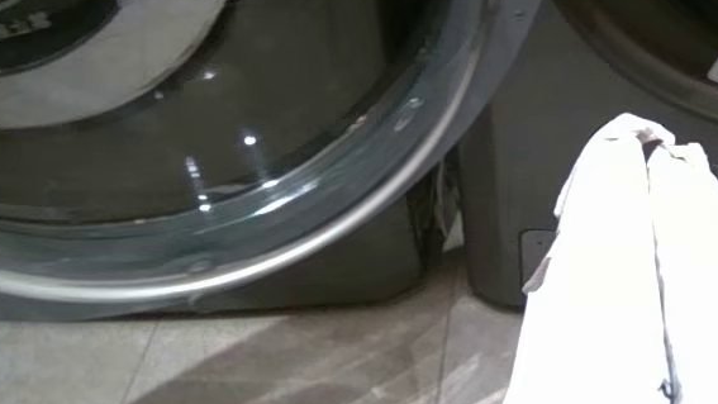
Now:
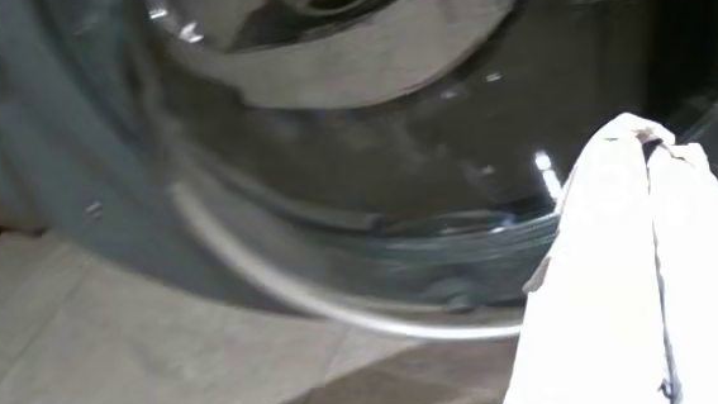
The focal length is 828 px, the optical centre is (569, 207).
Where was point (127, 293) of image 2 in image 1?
out of view
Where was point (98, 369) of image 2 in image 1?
out of view
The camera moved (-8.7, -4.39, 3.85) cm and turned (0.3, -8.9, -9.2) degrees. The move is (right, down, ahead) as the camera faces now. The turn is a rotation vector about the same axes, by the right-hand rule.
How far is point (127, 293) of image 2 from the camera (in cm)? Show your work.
Match in image 1: out of view, so can't triangulate
Depth ≈ 95.6 cm
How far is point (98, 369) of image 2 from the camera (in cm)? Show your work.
Match in image 1: out of view, so can't triangulate
Depth ≈ 88.1 cm
